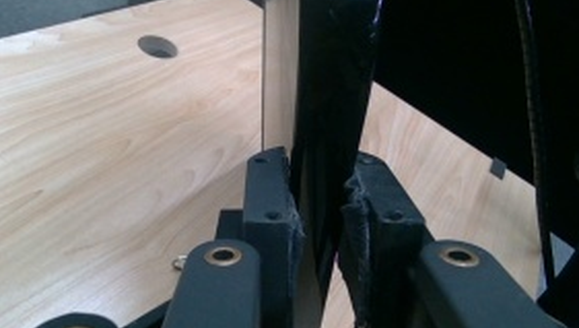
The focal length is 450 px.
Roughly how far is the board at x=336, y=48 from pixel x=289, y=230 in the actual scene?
~3.2 cm
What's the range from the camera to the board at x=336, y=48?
~7.5 cm
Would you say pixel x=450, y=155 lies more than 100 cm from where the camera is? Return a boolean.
False
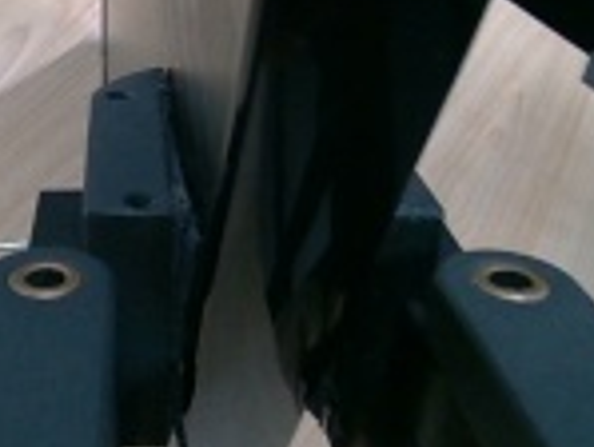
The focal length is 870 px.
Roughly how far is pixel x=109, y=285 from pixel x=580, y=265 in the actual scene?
~45.7 cm
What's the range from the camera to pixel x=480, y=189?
~50.0 cm
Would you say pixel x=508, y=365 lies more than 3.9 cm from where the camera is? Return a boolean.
True
